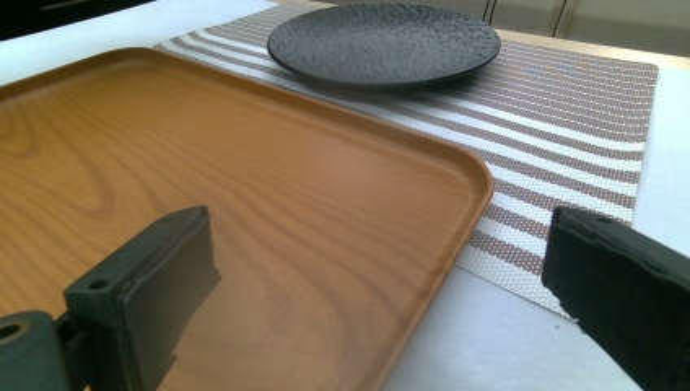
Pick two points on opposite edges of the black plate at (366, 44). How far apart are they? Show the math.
Physical size ~ 20.4 cm
Edge pixels: (267, 44), (500, 44)
Size in the image = 500 - 267 = 233 px
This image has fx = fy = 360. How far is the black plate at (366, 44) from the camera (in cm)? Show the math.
Distance from the camera = focal length * physical size / size in the image = 360 * 20.4 / 233 = 31.5 cm
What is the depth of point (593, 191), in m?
0.196
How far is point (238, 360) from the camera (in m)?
0.132
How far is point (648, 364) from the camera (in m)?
0.067
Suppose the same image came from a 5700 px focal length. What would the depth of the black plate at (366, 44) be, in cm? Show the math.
Distance from the camera = focal length * physical size / size in the image = 5700 * 20.4 / 233 = 499.1 cm
